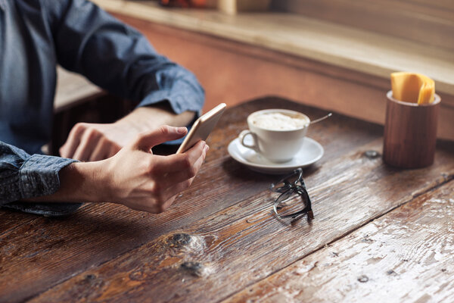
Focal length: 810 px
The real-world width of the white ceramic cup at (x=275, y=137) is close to 9cm.
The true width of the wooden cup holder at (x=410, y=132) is 9cm.
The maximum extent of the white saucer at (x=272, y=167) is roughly 16cm.
